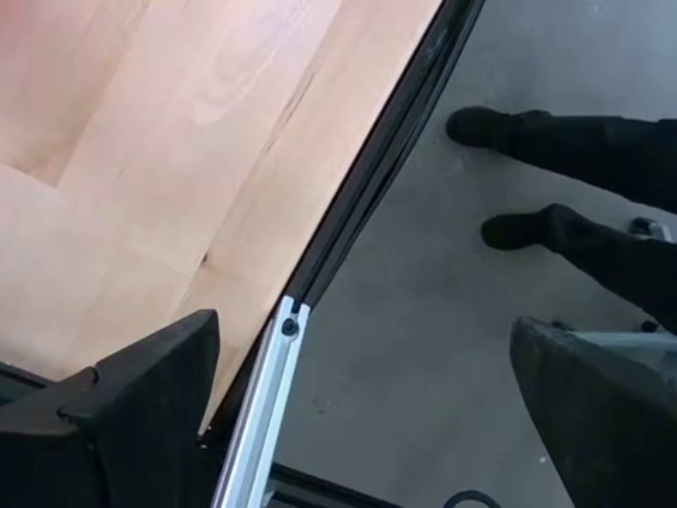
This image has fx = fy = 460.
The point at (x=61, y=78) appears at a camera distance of 24 cm.
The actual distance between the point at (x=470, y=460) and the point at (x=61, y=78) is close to 150 cm.
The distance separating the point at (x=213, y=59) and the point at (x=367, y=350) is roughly 107 cm.
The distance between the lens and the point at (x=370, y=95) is 28 cm.
